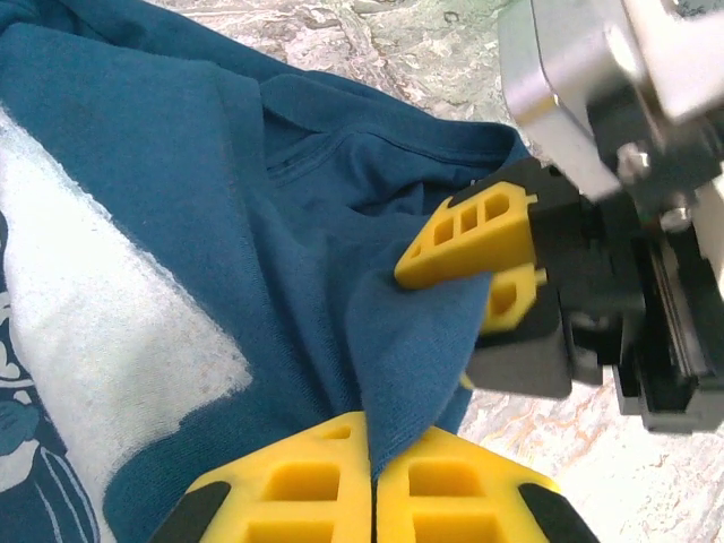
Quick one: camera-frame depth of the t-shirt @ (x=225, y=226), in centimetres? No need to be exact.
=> 16 centimetres
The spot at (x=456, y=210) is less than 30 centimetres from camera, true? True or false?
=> True
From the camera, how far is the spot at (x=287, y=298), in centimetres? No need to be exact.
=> 16 centimetres
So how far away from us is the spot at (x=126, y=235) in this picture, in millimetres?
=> 153 millimetres
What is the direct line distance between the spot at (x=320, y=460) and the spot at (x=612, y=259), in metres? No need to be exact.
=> 0.10 metres
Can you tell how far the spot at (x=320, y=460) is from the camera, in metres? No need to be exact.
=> 0.07 metres
